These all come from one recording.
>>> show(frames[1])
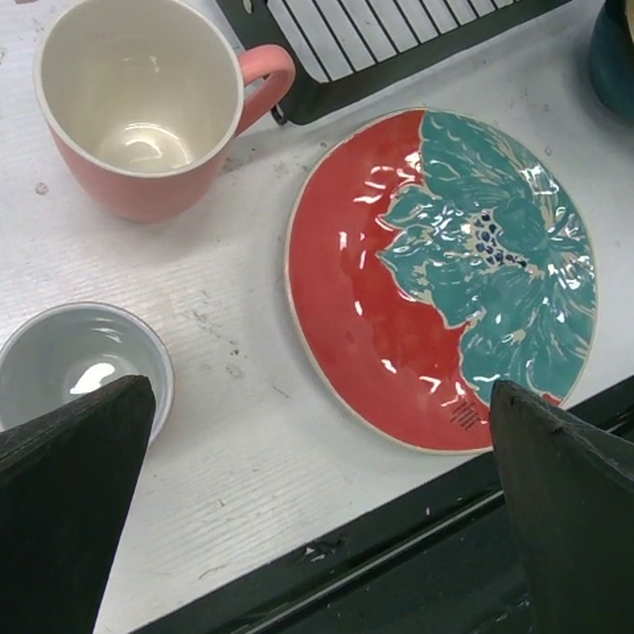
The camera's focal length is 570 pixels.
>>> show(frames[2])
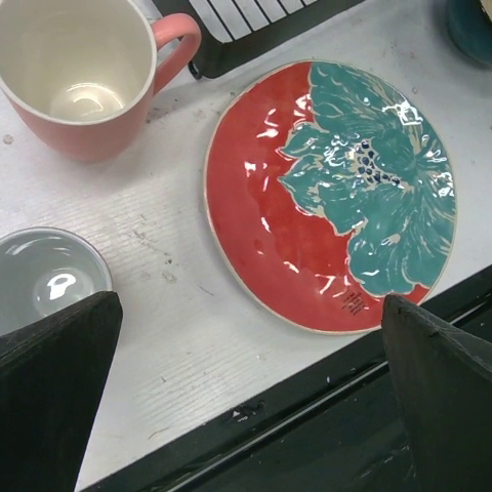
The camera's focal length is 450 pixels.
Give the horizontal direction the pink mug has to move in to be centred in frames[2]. Right.
